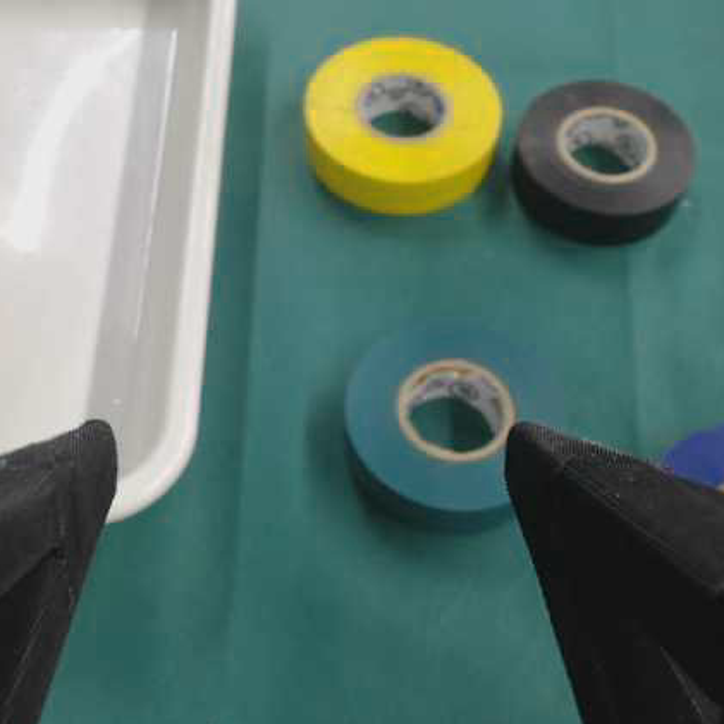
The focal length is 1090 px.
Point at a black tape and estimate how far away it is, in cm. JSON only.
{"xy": [570, 198], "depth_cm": 39.3}
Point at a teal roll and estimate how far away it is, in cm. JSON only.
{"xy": [432, 485], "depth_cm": 33.3}
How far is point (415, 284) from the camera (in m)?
0.394
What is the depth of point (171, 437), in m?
0.315
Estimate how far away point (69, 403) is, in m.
0.365
